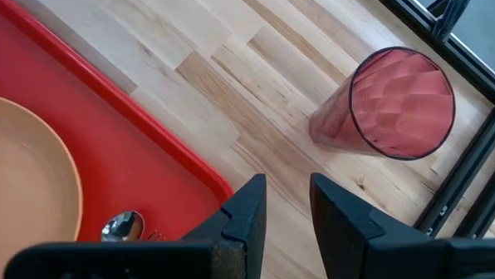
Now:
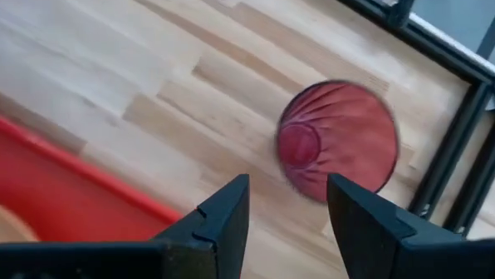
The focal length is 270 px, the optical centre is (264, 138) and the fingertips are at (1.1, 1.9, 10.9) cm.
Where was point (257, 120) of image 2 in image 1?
[300, 98]
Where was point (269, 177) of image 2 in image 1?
[302, 153]
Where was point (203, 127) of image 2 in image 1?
[248, 93]
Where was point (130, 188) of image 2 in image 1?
[171, 134]
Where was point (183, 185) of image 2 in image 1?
[219, 143]
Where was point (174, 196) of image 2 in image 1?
[208, 151]
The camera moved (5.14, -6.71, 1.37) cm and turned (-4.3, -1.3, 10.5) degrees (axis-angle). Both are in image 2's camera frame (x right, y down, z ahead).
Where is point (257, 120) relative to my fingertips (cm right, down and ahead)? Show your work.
In image 1: (300, 98)
Lens distortion: small
Corrected for the turn = (300, 98) rotated by (4.3, 1.3, -10.5) degrees = (297, 70)
Parallax in y = 70 − 120 = -50 px
Pixels from centre = 70 − 138 = -68 px
Depth = (focal length × move down − pixels from centre × move ahead) / parallax = (270 × (-6.71) − (-68) × 1.37) / (-50) = (-1811.7 − (-93.16)) / (-50) = -1718.54 / (-50) = 34.4 cm
Right of the camera = (x − centre x) × depth / focal length = (257 − 264) × 34.4 / 270 = -0.9 cm
Down from the camera = (y − centre y) × depth / focal length = (120 − 138) × 34.4 / 270 = -2.3 cm
From the fingertips = (right, down, depth) − fingertips = (-0.9, -2.3, 34.4) − (1.1, 1.9, 10.9) = (-2.0, -4.2, 23.5) cm
Between the fingers? no
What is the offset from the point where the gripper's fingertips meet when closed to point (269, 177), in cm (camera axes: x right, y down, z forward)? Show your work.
In image 1: (302, 153)
Lens distortion: small
Corrected for the turn = (302, 153) rotated by (4.3, 1.3, -10.5) degrees = (308, 125)
Parallax in y = 125 − 177 = -52 px
Pixels from centre = 125 − 138 = -13 px
Depth = (focal length × move down − pixels from centre × move ahead) / parallax = (270 × (-6.71) − (-13) × 1.37) / (-52) = (-1811.7 − (-17.81)) / (-52) = -1793.89 / (-52) = 34.5 cm
Right of the camera = (x − centre x) × depth / focal length = (269 − 264) × 34.5 / 270 = 0.6 cm
Down from the camera = (y − centre y) × depth / focal length = (177 − 138) × 34.5 / 270 = 5.0 cm
From the fingertips = (right, down, depth) − fingertips = (0.6, 5.0, 34.5) − (1.1, 1.9, 10.9) = (-0.5, 3.1, 23.6) cm
Between the fingers? no
